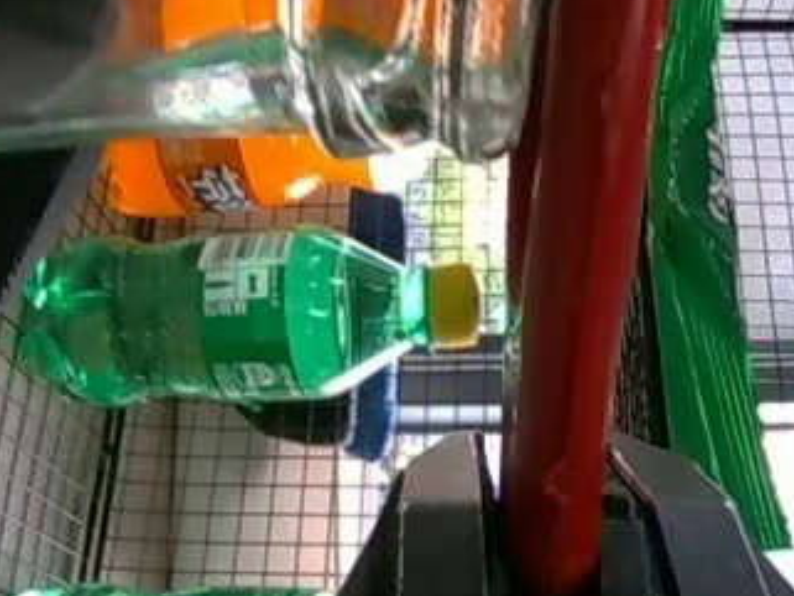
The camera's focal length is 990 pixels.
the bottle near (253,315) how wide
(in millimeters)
52 millimeters
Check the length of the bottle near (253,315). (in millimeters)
143 millimeters
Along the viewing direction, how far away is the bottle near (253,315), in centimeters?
29.5 centimeters
